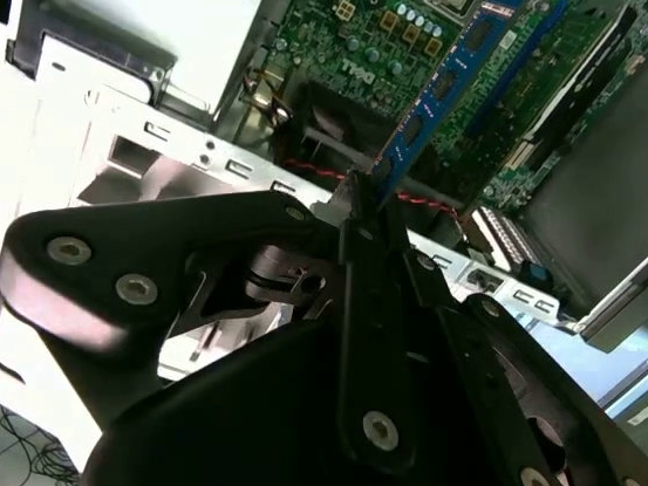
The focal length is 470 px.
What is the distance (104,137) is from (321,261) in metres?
0.327

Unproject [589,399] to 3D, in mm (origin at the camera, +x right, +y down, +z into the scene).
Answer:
(60, 35, 103)

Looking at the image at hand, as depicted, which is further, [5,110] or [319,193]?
[5,110]

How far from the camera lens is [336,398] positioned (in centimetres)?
7.1

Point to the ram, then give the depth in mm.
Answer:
(452,75), 139 mm

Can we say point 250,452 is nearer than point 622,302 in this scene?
Yes

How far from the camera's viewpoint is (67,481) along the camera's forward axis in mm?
1830

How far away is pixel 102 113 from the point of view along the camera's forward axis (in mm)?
196

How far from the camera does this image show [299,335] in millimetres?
86

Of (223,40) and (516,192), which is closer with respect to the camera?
(223,40)

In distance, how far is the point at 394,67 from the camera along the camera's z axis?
326 mm

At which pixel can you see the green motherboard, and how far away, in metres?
(359, 18), 0.315 metres

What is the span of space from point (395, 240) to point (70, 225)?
0.087 metres

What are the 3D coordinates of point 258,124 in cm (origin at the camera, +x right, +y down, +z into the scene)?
(-3.9, -7.0, 27.5)

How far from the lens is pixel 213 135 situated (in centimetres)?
20.6

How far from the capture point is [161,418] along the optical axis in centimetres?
6.2

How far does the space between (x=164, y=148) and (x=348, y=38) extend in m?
0.177

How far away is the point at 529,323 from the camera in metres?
0.443

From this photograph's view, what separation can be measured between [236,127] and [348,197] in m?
0.135
